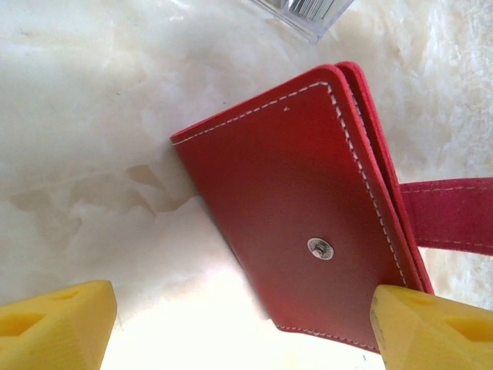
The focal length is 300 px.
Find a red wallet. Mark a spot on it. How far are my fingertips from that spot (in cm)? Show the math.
Where the fingertips would meet: pixel (244, 298), depth ≈ 9.4 cm
Red wallet: pixel (290, 169), depth ≈ 9.1 cm
Ahead = object depth − fingertip depth = 9.1 − 9.4 = -0.3 cm
Right of the fingertips ≈ 1.4 cm
Down from the fingertips ≈ -4.0 cm
Distance = √(ahead² + right² + down²) = √((-0.3)² + 1.4² + (-4.0)²) = 4.2 cm
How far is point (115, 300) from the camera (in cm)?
9.6
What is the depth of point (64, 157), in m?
0.102
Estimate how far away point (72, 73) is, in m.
0.104
